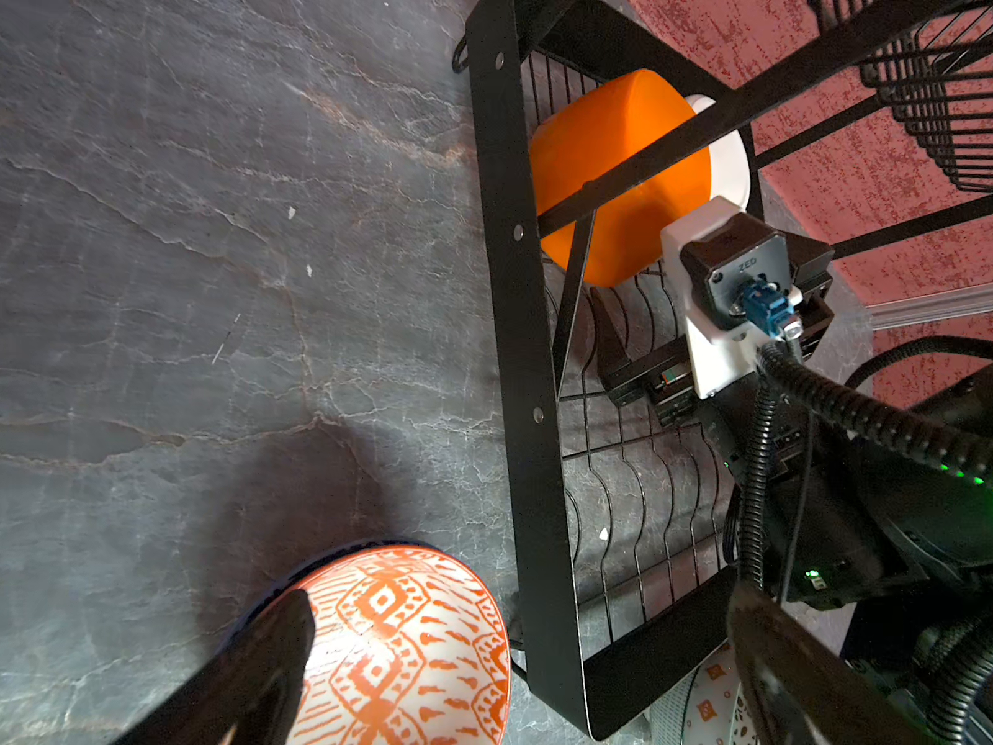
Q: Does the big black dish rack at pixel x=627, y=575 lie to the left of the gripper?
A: No
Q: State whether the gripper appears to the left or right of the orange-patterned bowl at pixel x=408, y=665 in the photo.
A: Right
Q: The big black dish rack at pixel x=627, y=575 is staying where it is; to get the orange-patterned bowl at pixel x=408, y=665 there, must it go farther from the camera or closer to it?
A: Farther
